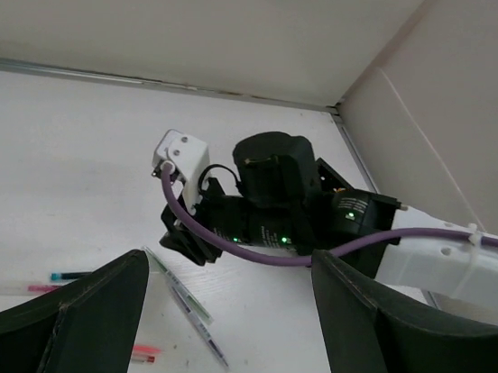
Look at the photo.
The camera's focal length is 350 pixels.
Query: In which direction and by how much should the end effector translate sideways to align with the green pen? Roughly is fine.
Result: left 9 cm
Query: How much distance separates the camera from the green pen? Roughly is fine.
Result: about 52 cm
